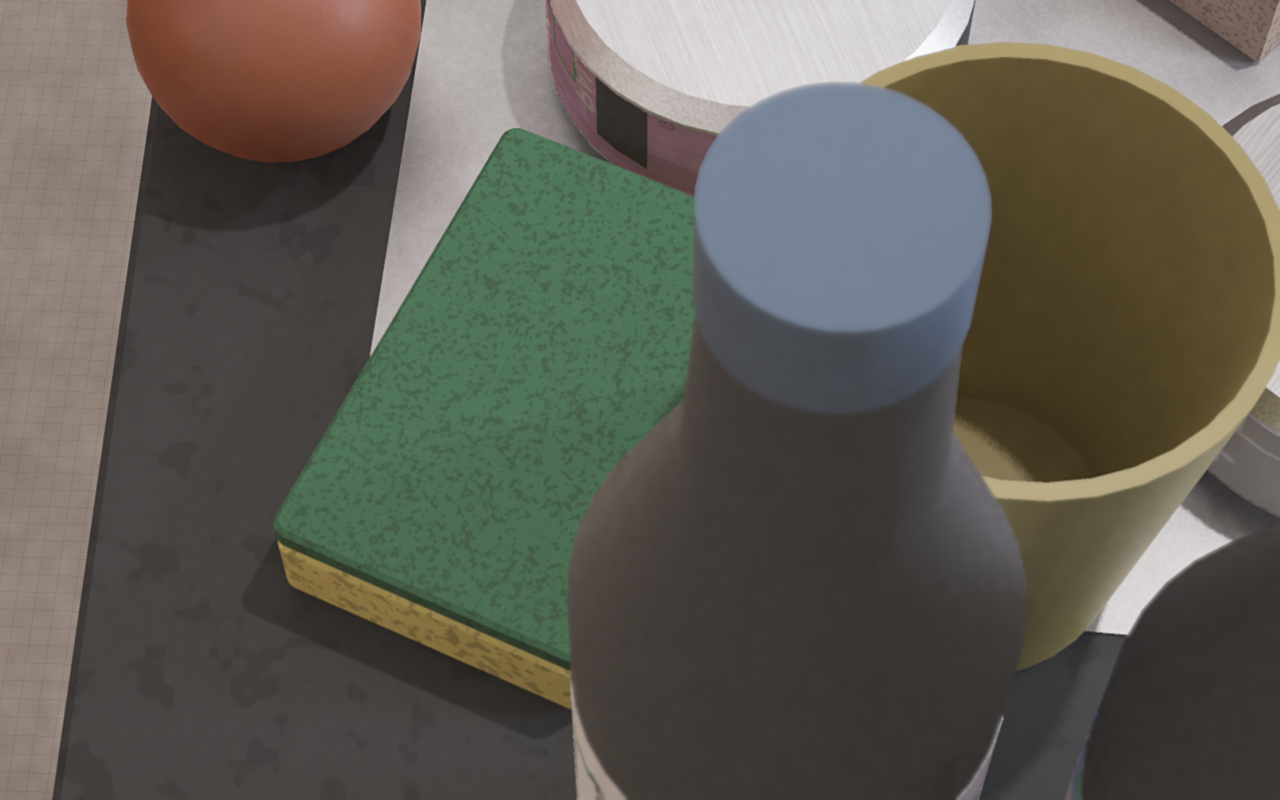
* **distance camera to the sponge at [500, 411] (cm):** 51
* **the spot at pixel [858, 789] or the spot at pixel [747, 414] farther away:** spot at pixel [858, 789]
* **range to the bottle at [807, 488] (cm):** 31
* **lens-to-spot at pixel [706, 554] distance (cm):** 33
